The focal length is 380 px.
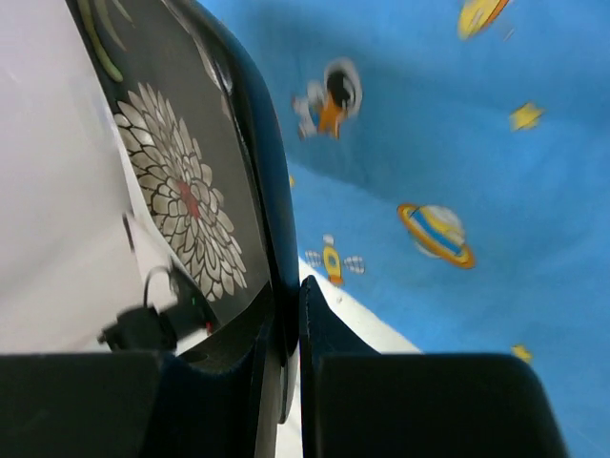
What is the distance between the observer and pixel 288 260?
0.120 meters

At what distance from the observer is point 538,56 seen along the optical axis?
0.535ft

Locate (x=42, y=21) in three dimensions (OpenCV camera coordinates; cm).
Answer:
(-38.7, -30.8, 54.6)

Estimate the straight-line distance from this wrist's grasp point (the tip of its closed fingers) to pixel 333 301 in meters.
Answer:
0.211

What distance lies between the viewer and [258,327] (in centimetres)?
9.1

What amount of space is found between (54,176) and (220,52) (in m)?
0.693

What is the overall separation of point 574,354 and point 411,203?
0.398ft

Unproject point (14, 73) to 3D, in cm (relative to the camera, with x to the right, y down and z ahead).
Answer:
(-43.4, -23.4, 55.4)

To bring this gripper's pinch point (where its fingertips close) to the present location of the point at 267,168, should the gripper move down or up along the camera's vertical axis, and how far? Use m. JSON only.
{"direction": "up", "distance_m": 0.038}

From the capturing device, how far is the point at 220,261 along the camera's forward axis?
0.199 metres

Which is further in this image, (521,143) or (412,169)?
(412,169)

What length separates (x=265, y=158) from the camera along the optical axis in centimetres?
10.9

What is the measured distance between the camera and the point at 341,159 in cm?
27.4

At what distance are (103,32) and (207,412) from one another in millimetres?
200

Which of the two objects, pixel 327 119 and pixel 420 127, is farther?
pixel 327 119

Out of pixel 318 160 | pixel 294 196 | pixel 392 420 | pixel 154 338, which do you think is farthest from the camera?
pixel 154 338

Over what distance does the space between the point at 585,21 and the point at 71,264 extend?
2.810ft

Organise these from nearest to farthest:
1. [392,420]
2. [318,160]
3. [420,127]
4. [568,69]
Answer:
[392,420], [568,69], [420,127], [318,160]

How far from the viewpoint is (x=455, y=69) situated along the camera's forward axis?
19.1cm

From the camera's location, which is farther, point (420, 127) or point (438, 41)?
point (420, 127)

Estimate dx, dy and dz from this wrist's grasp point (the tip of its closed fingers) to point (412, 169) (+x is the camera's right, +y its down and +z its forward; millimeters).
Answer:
(70, -58, 84)

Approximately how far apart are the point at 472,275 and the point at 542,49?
12.6cm

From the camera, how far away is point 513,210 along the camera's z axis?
196 millimetres

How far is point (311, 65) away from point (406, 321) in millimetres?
200

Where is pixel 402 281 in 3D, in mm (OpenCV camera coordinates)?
(70, 37, 275)

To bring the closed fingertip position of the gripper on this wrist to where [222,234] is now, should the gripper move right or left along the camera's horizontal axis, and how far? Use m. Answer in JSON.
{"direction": "left", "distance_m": 0.036}

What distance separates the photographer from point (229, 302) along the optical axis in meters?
0.213
